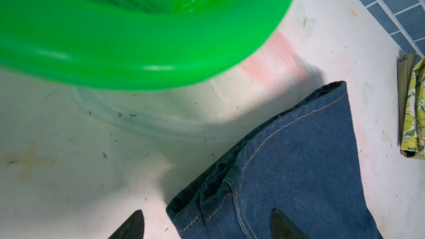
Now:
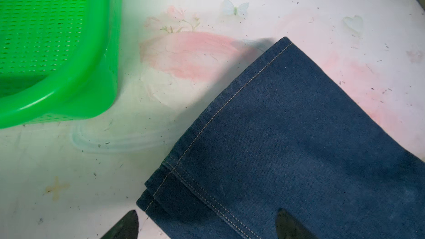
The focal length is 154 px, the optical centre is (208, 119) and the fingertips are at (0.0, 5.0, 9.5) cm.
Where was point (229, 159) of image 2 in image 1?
[267, 183]
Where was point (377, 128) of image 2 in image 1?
[361, 187]
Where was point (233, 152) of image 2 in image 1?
[272, 177]
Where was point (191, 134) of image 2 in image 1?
[251, 149]
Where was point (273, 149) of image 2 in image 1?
[303, 185]
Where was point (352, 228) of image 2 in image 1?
out of view
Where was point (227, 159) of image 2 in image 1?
[265, 183]
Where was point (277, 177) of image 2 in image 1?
[296, 211]
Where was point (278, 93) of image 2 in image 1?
[323, 134]
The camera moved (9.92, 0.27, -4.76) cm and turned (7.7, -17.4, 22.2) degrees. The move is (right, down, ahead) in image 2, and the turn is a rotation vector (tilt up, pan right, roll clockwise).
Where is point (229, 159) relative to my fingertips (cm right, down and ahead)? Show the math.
Match in image 1: (267, 183)
Lens distortion: small
Corrected for the turn = (267, 183) rotated by (-7.7, 17.4, -22.2) degrees = (369, 180)
Shift in x = 369 - 229 = 140 px
Pixels from centre = 369 - 208 = 161 px
Depth = (focal length × move right - pixels from centre × move ahead) / shift = (154 × 9.92 - 161 × (-4.76)) / 140 = (1527.68 - (-766.36)) / 140 = 2294.04 / 140 = 16.4 cm
Right of the camera ≈ 2.2 cm
Down from the camera ≈ 4.0 cm
Offset = (right, down, depth) - fingertips = (2.2, 4.0, 16.4) - (0.0, 5.0, 9.5) = (2.2, -1.0, 6.9) cm
Would closing now pinch that exact spot? no
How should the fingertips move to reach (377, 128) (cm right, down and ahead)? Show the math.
Match in image 1: (361, 187)
Lens distortion: small
Corrected for the turn = (361, 187) rotated by (-7.7, 17.4, -22.2) degrees = (553, 142)
Shift in x = 553 - 377 = 176 px
Pixels from centre = 553 - 208 = 345 px
Depth = (focal length × move right - pixels from centre × move ahead) / shift = (154 × 9.92 - 345 × (-4.76)) / 176 = (1527.68 - (-1642.2)) / 176 = 3169.88 / 176 = 18.0 cm
Right of the camera ≈ 19.8 cm
Down from the camera ≈ 0.9 cm
Offset = (right, down, depth) - fingertips = (19.8, 0.9, 18.0) - (0.0, 5.0, 9.5) = (19.8, -4.1, 8.5) cm
Would closing now pinch that exact spot? no
